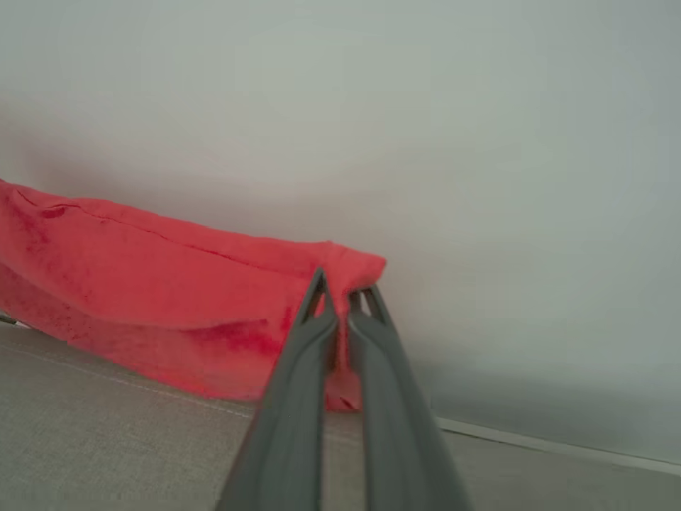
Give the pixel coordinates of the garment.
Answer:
(119, 284)

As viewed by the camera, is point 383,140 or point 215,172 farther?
point 215,172

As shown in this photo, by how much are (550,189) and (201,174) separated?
20.6cm

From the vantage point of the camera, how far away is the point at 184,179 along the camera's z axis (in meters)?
0.225

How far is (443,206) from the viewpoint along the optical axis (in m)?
0.208

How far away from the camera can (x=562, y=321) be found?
26.1 cm

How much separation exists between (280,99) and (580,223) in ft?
0.600

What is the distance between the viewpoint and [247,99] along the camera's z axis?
0.592 ft

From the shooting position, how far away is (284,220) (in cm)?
23.7

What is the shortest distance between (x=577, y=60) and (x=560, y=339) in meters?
0.213

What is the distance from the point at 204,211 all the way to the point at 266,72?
111 mm

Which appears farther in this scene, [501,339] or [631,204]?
[501,339]

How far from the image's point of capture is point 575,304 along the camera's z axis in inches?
9.75

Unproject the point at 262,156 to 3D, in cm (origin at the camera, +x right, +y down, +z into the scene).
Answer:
(-4.6, -5.8, 20.4)

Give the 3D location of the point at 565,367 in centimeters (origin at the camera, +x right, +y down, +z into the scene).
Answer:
(19.4, 9.6, 29.9)

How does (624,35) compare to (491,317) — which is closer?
(624,35)

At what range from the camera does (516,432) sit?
0.359 metres

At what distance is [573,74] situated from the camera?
0.149 metres
